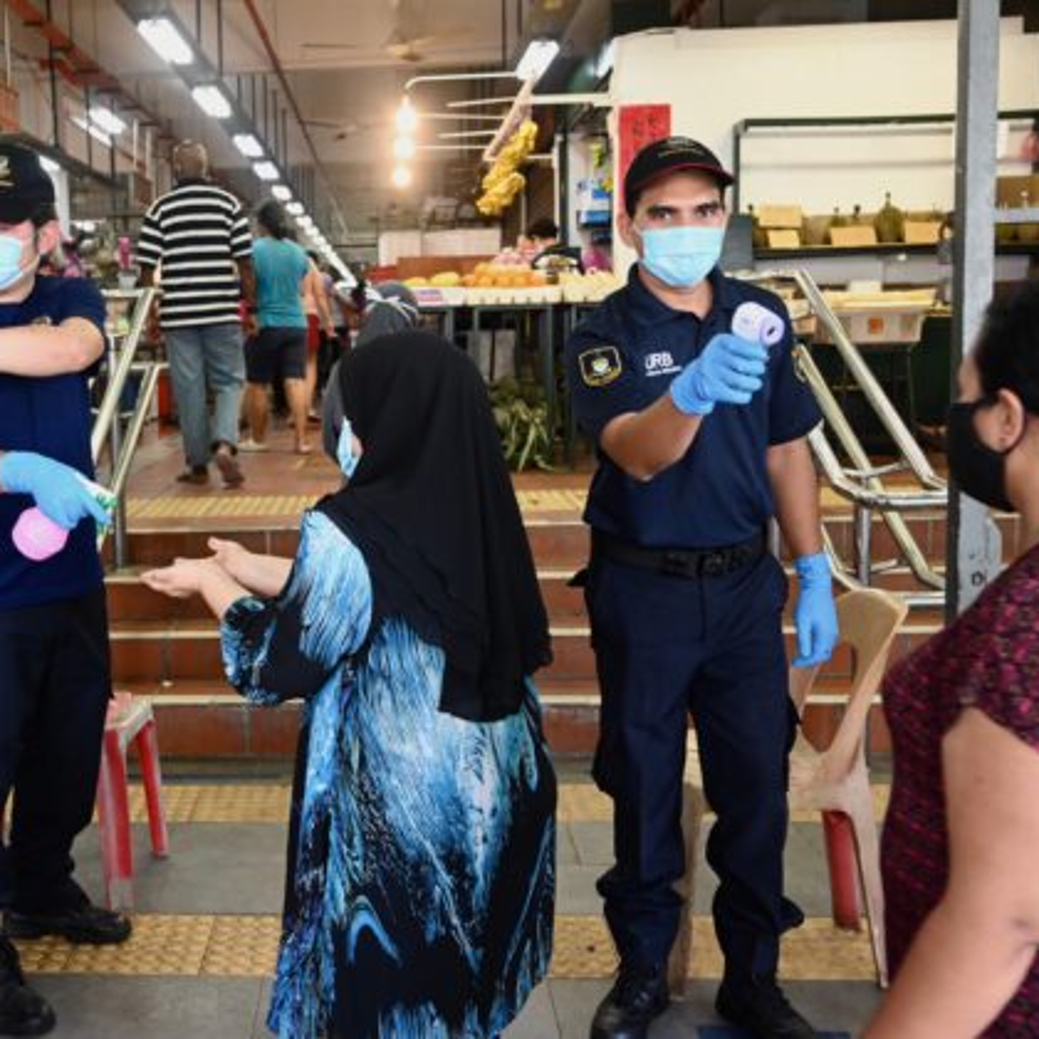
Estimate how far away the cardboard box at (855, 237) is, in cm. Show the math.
Edge pixels: (828, 237), (876, 234)
Real span ≈ 32.0 cm
Span in the image = √((876 − 828)² + (237 − 234)²) = 48 px
Focal length ≈ 1310 px
Depth = focal length × real span ÷ span in the image = 1310 × 32.0 ÷ 48 = 873.3 cm
